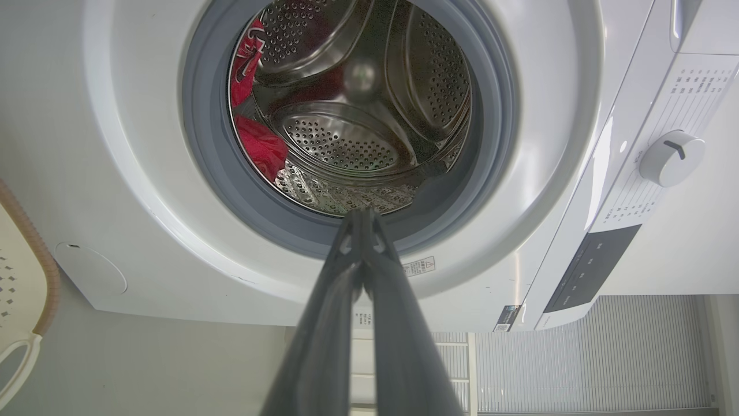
the point at (293, 275) or the point at (500, 178) farther away = point at (293, 275)
distance between the point at (64, 74) and the point at (495, 80) (inches) = 16.2
depth at the point at (581, 60) (inches) = 9.6
